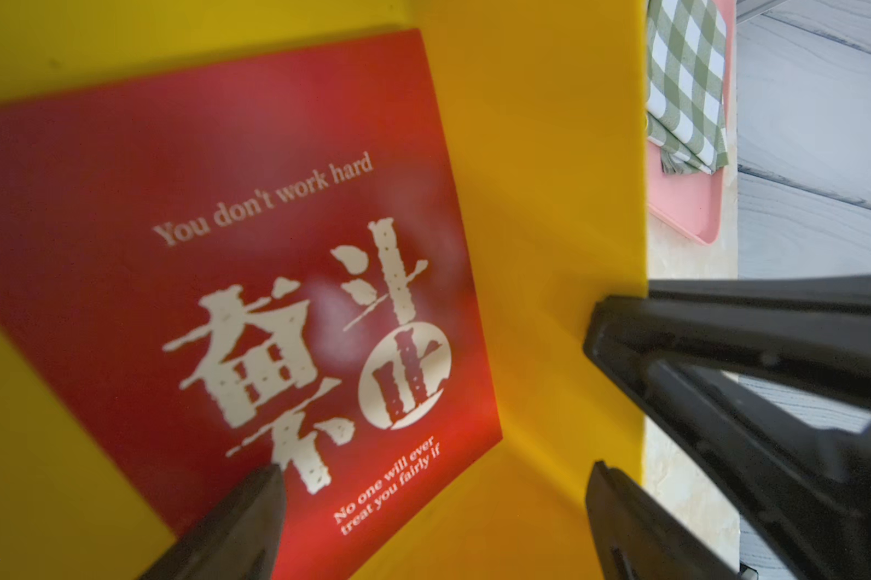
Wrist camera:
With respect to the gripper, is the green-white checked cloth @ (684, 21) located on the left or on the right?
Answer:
right
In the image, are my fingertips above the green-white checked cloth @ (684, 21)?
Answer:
nope
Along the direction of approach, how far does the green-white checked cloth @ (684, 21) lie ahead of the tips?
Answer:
33.0cm
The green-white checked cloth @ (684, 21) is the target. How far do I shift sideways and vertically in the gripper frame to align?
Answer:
right: 23.5cm, up: 12.7cm
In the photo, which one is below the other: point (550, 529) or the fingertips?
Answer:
point (550, 529)
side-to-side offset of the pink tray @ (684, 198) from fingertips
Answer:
right: 25.3cm
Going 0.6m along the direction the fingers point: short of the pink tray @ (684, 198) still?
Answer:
nope
